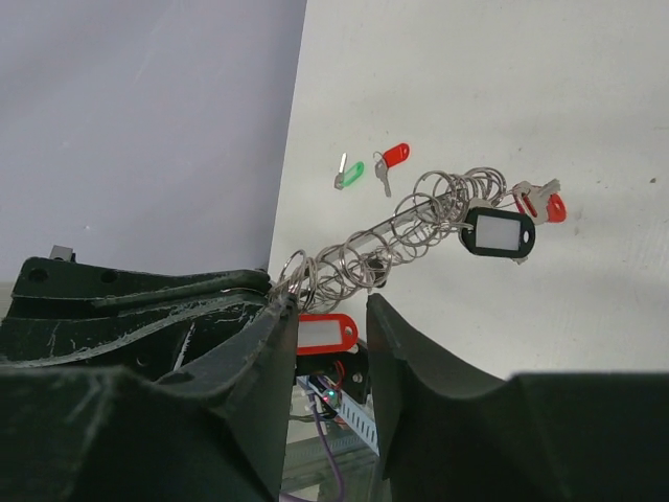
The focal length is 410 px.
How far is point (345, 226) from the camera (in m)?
0.590
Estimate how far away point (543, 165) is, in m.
0.349
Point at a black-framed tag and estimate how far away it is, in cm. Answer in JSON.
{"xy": [503, 234], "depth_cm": 17.5}
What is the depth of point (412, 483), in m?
0.072
